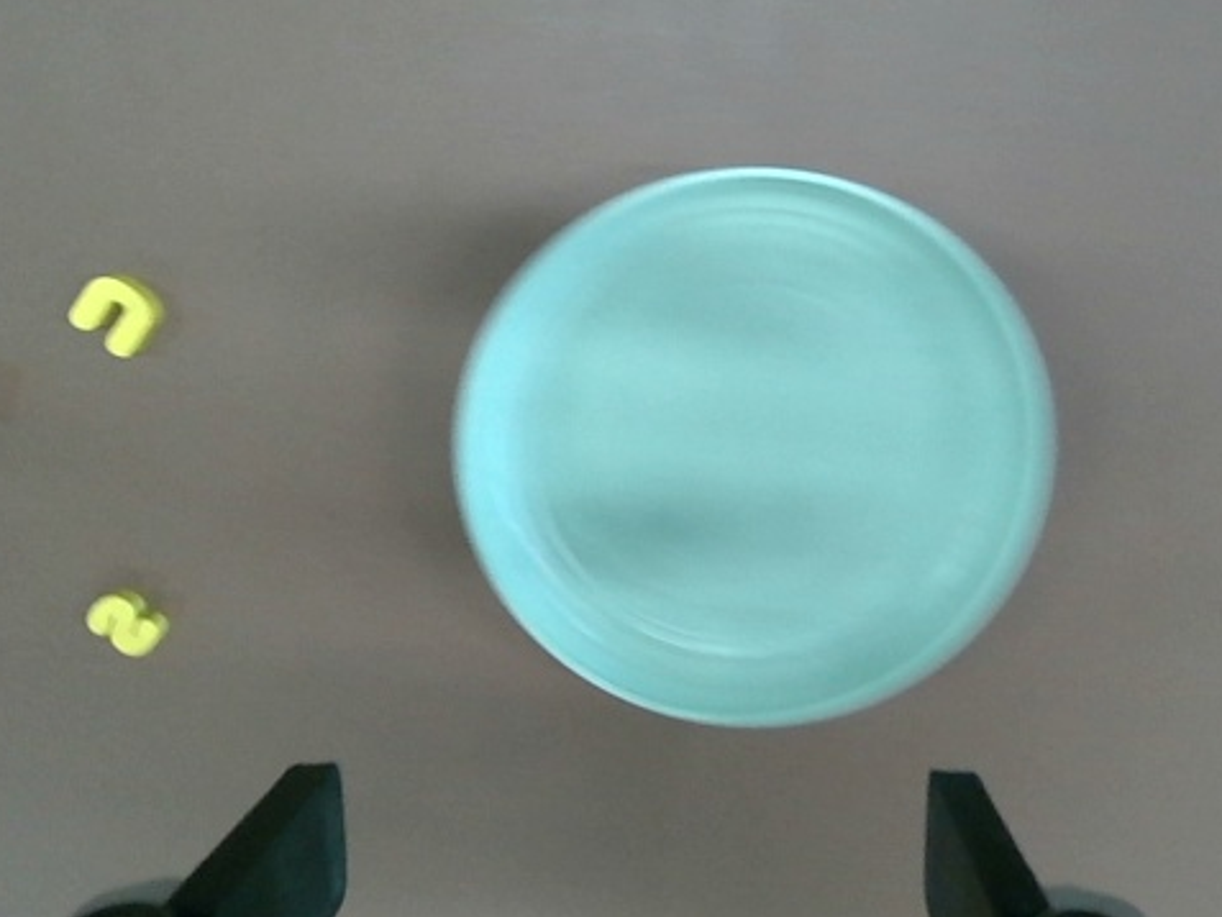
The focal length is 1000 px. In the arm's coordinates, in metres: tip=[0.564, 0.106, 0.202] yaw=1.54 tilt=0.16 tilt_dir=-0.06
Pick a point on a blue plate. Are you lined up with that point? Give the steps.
Blue plate: pixel (751, 423)
Where the gripper would land: (677, 450)
Error right in the picture ≈ 0.027 m
Error up in the picture ≈ 0.010 m
Picture right, in the arm's axes = (cos(yaw), sin(yaw)) = (cos(1.54), sin(1.54)) = (0.031, 1.000)
Picture up, in the arm's axes = (-sin(yaw), cos(yaw)) = (-1.000, 0.031)
Move = error right * picture right + error up * picture up = 0.027 * (0.031, 1.000) + 0.010 * (-1.000, 0.031) = (-0.009, 0.027) m
Goal = tip + move = (0.564, 0.106) + (-0.009, 0.027) = (0.555, 0.133) m
Length of the move = sqrt((-0.009)^2 + 0.027^2) = 0.028 m
Lined up (within 0.02 m)? 0.028 >= 0.02, so no
